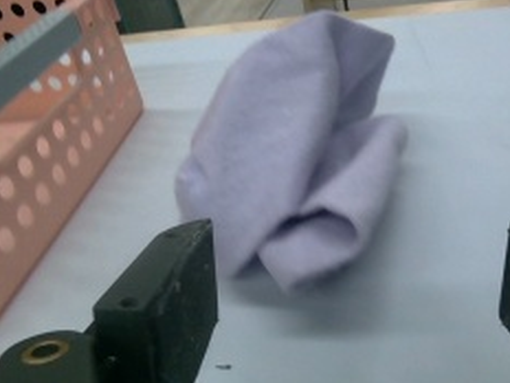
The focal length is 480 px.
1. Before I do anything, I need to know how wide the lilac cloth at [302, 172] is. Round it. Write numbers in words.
Eight centimetres.
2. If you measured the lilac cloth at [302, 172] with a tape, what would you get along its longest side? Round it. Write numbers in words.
Thirteen centimetres.
